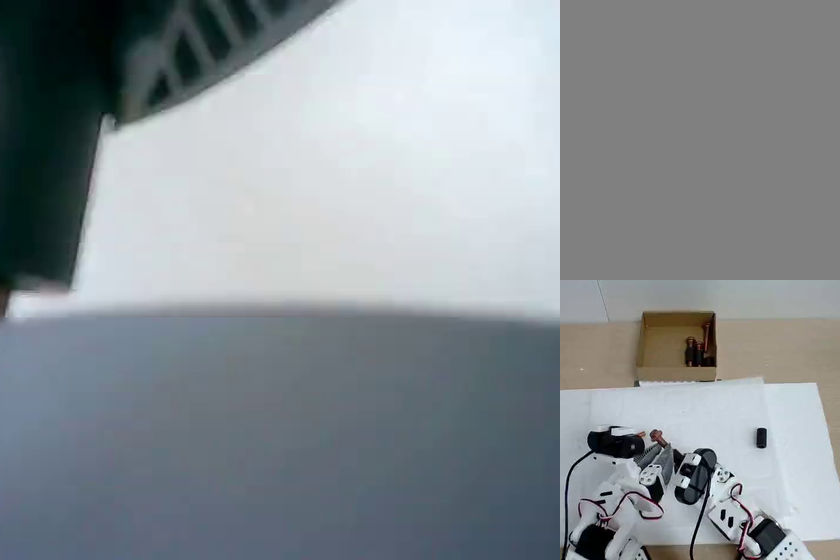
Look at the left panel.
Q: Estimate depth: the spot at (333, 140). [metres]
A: 0.124 metres.
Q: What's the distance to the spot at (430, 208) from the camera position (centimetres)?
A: 13.3 centimetres.
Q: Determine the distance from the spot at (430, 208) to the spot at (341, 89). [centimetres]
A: 3.8 centimetres.
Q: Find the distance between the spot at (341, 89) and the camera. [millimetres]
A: 115 millimetres.
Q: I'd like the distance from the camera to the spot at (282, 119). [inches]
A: 4.8 inches.
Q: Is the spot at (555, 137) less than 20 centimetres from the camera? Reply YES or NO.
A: YES.
